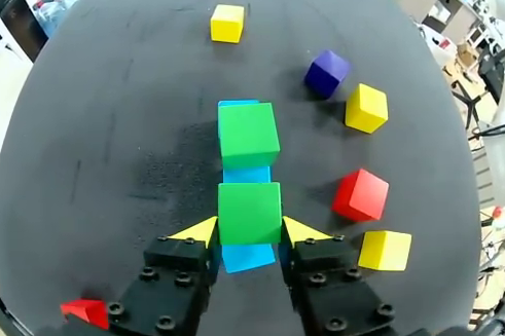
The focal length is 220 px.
The width across the green cube works out to 3 centimetres.
